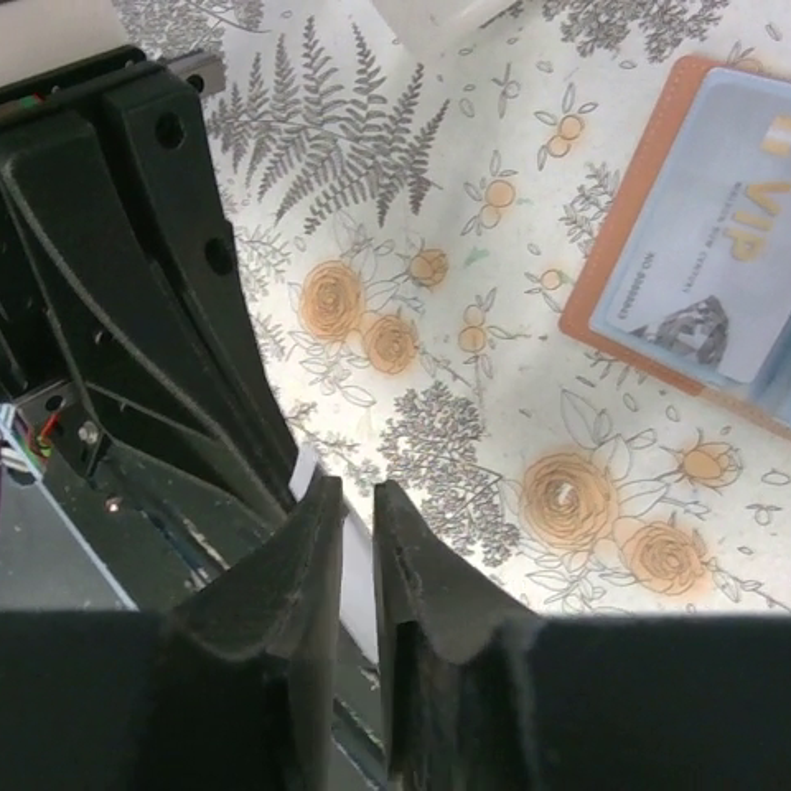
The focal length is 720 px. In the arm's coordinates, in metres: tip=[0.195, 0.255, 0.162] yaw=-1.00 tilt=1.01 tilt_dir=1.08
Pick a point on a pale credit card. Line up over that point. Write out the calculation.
Pale credit card: at (778, 152)
Where the gripper would land: (610, 435)
Error right in the image: about 0.056 m
Error up in the image: about 0.093 m
Image right, in the arm's axes = (cos(yaw), sin(yaw)) = (cos(-1.00), sin(-1.00)) = (0.540, -0.841)
Image up, in the arm's axes = (-sin(yaw), cos(yaw)) = (0.841, 0.540)
Move = error right * image right + error up * image up = 0.056 * (0.540, -0.841) + 0.093 * (0.841, 0.540) = (0.108, 0.003) m
Goal = tip + move = (0.195, 0.255) + (0.108, 0.003) = (0.303, 0.258) m
Length of the move = sqrt(0.108^2 + 0.003^2) = 0.108 m
Lined up to begin with (within 0.02 m)? 0.108 >= 0.02, so no
